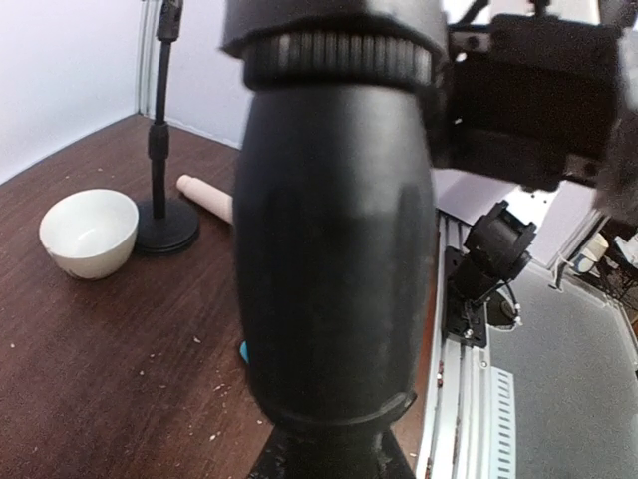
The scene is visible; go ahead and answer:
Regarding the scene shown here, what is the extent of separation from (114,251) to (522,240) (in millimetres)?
458

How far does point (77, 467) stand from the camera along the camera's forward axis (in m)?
0.182

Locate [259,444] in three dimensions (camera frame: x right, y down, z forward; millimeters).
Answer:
(-59, 170, 256)

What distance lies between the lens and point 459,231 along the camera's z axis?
0.625 metres

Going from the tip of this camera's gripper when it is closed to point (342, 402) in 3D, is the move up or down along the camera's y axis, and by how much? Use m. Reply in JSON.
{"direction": "up", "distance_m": 0.028}

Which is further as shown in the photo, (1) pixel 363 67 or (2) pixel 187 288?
(2) pixel 187 288

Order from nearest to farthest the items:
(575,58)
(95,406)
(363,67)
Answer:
1. (363,67)
2. (575,58)
3. (95,406)

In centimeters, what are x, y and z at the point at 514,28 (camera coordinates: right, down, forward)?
(7.3, -8.6, 9.7)

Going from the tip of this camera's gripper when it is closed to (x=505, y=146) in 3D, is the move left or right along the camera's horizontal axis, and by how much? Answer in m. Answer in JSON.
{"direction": "right", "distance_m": 0.071}

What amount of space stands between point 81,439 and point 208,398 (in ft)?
0.417

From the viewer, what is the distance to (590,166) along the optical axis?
3.89 inches

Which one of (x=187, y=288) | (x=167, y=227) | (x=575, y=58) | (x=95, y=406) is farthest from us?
(x=167, y=227)

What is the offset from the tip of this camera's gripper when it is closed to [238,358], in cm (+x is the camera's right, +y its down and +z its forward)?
(-8.9, 5.5, 22.0)

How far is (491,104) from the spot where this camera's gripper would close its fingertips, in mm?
130

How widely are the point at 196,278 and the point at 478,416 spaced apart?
366mm

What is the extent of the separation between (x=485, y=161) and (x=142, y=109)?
81.0 centimetres

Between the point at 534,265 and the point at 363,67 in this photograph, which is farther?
the point at 534,265

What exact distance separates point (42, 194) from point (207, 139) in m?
0.340

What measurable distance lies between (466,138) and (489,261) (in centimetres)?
31.3

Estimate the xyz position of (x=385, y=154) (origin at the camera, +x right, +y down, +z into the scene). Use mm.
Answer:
(8, -13, 43)

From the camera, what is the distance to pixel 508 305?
48.9cm

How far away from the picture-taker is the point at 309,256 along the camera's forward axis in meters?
0.045

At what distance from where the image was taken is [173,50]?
1.963ft

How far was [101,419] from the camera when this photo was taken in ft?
0.726

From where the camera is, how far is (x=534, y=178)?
4.60 inches

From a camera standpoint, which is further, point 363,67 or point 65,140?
point 65,140

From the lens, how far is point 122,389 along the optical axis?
24.9 cm
